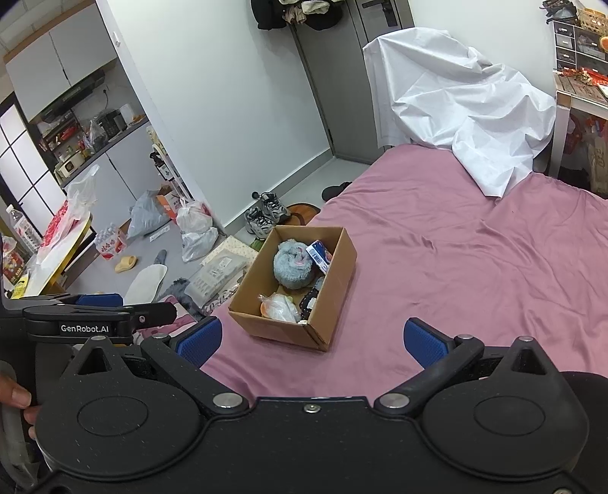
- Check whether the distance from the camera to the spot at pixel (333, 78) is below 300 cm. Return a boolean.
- True
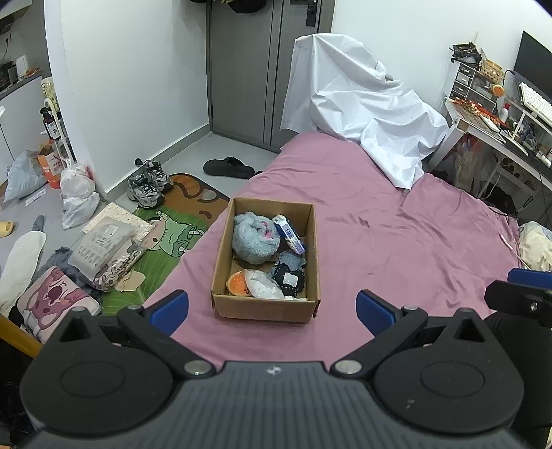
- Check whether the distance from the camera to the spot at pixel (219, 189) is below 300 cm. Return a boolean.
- True
